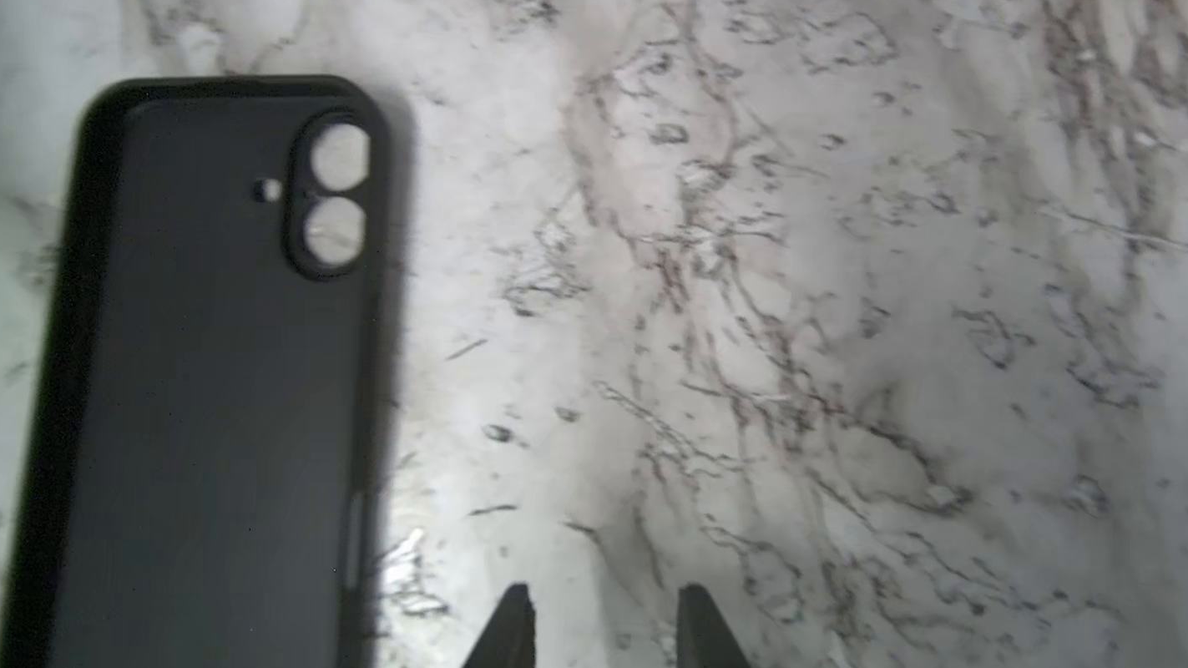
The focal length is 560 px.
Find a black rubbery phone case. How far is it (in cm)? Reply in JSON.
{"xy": [182, 637], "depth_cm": 12.3}
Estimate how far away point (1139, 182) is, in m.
0.139
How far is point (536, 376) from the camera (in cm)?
13.2
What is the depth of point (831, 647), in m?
0.123
